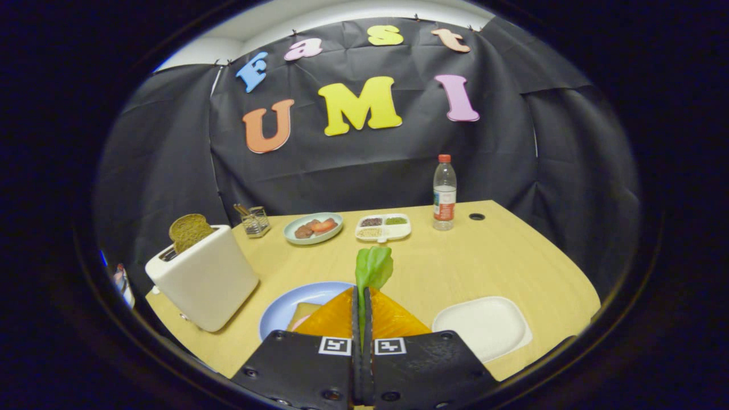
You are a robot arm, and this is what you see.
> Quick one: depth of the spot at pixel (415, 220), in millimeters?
It's 602 mm away.
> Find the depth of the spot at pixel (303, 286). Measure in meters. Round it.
It's about 0.29 m away.
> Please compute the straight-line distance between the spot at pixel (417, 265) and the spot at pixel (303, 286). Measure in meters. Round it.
About 0.24 m.
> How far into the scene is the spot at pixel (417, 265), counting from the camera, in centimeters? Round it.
The depth is 37 cm.
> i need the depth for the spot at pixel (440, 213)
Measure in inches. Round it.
Looks like 19 in.
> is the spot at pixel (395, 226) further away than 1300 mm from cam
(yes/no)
No
